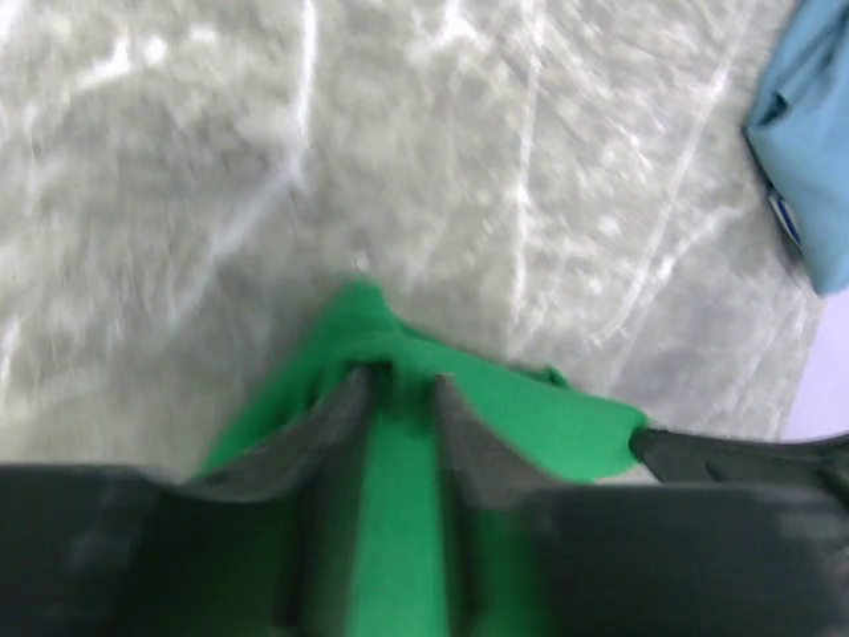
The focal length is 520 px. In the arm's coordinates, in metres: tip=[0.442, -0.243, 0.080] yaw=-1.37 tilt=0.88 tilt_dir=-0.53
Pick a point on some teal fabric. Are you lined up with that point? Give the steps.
Teal fabric: at (797, 122)
Where the gripper would land if it went straight down: (387, 376)
Gap right in the picture ≈ 0.335 m
Gap up in the picture ≈ 0.096 m
Picture right, in the arm's axes = (cos(yaw), sin(yaw)) = (cos(-1.37), sin(-1.37)) = (0.199, -0.980)
Picture up, in the arm's axes = (-sin(yaw), cos(yaw)) = (0.980, 0.199)
Move = gap right × picture right + gap up × picture up = 0.335 × (0.199, -0.980) + 0.096 × (0.980, 0.199) = (0.161, -0.309) m
Target = tip + move = (0.442, -0.243) + (0.161, -0.309) = (0.603, -0.552) m
Distance to move = √(0.161² + (-0.309)²) = 0.348 m
Lined up (within 0.02 m)? 0.348 ≥ 0.02, so no
